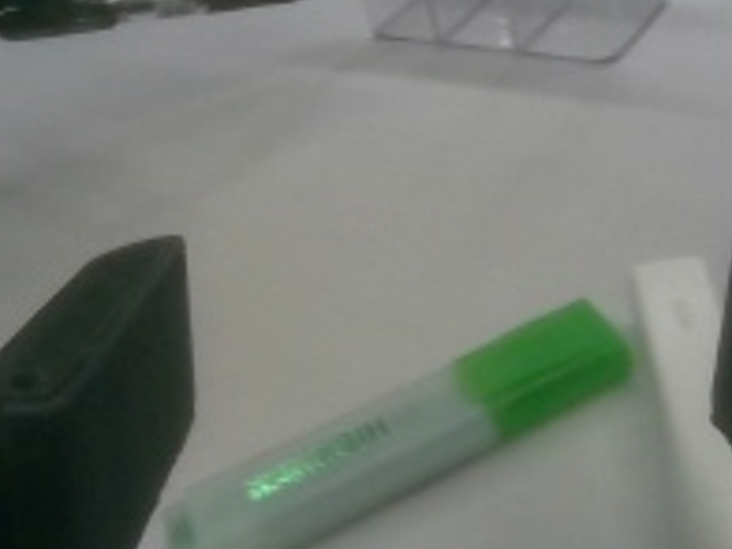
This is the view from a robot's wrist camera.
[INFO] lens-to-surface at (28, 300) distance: 30.6 centimetres.
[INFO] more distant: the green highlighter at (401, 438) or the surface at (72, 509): The green highlighter at (401, 438).
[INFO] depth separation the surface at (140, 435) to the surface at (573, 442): 11.9 centimetres.
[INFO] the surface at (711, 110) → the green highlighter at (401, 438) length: 17.0 centimetres.
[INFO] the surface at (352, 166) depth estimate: 31.3 centimetres.
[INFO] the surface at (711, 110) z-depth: 27.9 centimetres.
